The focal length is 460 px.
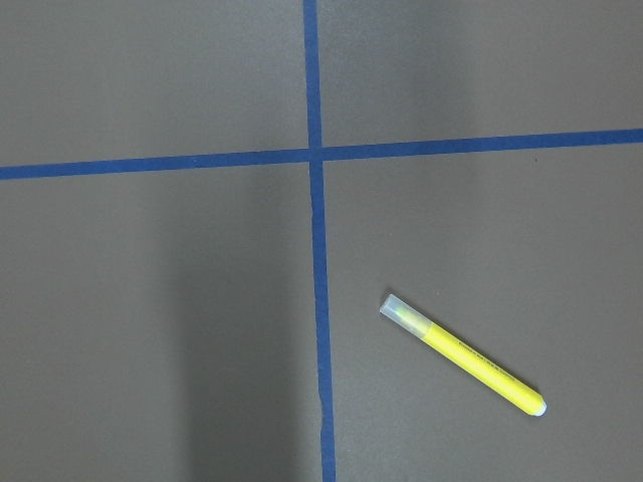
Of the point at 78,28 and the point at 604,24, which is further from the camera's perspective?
the point at 78,28

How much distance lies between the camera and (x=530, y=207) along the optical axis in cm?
33.7

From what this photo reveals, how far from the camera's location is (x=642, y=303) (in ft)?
1.09

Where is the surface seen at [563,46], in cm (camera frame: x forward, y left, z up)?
(33.5, -17.5, 14.0)

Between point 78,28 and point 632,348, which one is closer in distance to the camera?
point 632,348

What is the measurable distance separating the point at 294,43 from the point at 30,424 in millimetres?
360

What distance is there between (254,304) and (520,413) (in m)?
0.21

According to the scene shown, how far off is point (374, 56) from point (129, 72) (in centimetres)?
18.8

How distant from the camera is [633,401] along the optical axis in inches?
13.07

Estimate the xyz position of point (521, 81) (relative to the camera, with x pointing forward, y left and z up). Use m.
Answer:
(0.337, -0.146, 0.115)

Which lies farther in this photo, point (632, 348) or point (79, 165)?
point (79, 165)

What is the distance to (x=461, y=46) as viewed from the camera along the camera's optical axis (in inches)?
13.37

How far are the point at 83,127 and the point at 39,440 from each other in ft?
0.81

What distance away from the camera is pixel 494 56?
338mm

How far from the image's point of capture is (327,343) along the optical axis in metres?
0.35

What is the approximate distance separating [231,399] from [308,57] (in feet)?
0.87

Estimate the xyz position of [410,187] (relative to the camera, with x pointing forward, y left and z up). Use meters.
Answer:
(0.342, -0.066, 0.039)

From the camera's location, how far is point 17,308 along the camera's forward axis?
36.4 centimetres

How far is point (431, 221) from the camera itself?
342mm

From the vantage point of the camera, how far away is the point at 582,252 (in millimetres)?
334

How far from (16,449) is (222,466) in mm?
166
